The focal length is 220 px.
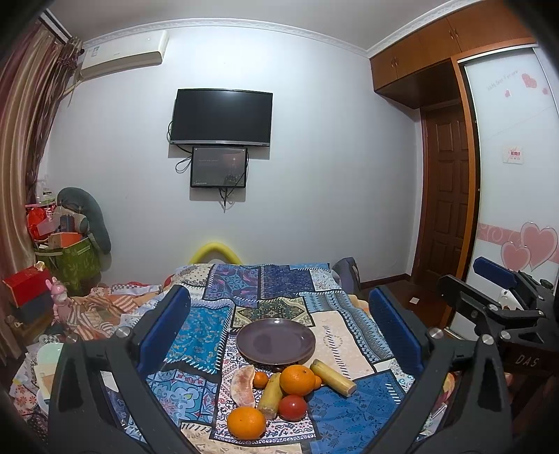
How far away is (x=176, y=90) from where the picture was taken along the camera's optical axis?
4.186 ft

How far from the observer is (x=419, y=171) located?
1996 mm

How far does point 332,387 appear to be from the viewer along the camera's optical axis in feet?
1.079

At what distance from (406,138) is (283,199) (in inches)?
61.64

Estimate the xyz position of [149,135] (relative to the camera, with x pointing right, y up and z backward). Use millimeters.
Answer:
(-976, 670, -1284)

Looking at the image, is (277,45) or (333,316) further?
(277,45)

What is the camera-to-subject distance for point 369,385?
0.328m

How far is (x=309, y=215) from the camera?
1730mm

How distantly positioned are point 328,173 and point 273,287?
1211mm

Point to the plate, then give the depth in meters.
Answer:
(276,341), 0.490 meters

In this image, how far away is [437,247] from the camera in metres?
1.783

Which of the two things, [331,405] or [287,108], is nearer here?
[331,405]

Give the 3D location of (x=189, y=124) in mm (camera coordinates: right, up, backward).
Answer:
(-642, 706, -1300)

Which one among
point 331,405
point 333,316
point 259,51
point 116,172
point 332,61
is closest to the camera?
point 331,405

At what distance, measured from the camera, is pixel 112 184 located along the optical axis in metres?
1.250

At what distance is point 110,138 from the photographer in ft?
3.875

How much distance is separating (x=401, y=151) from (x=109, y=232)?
111.02 inches

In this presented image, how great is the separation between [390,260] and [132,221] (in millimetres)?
2468
